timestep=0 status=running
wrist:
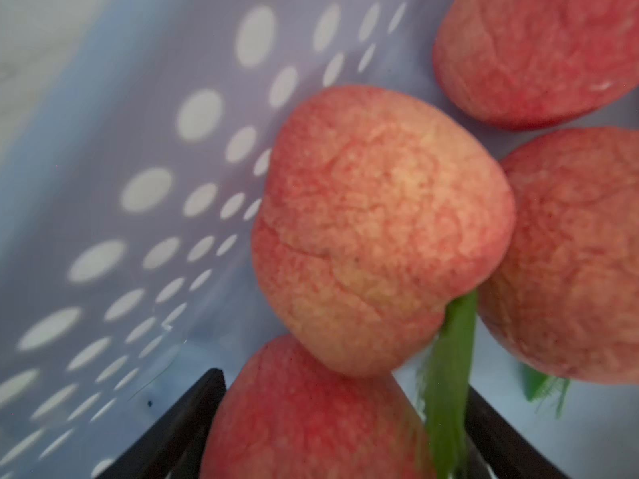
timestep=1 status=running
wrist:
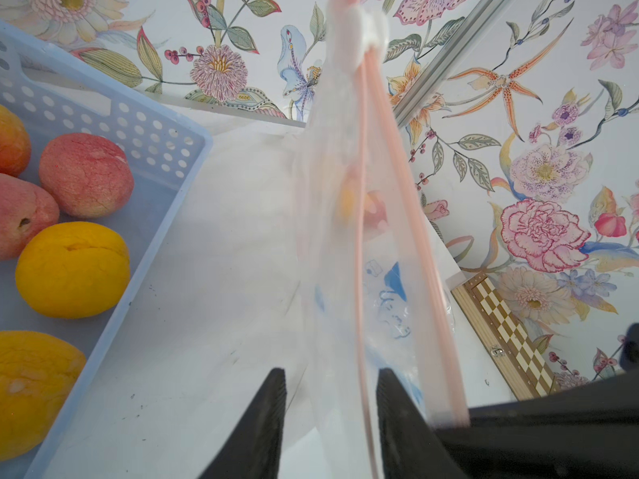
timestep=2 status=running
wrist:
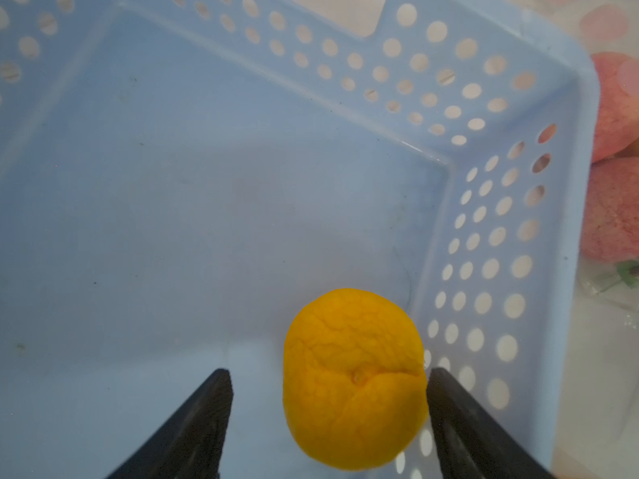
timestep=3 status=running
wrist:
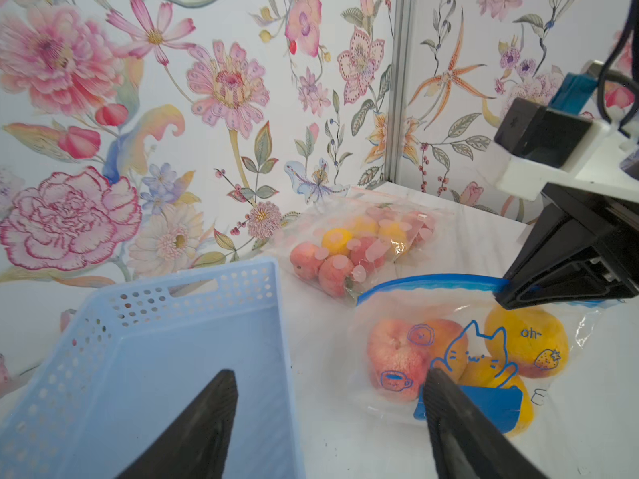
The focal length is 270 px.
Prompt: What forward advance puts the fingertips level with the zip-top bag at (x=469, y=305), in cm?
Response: 10.0 centimetres

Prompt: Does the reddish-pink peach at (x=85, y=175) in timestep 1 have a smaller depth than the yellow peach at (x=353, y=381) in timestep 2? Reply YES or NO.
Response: NO

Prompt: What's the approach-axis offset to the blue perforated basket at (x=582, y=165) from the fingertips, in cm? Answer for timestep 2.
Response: 4.0 centimetres

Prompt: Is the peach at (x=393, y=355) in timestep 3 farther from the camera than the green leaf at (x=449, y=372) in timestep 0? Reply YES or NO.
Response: YES

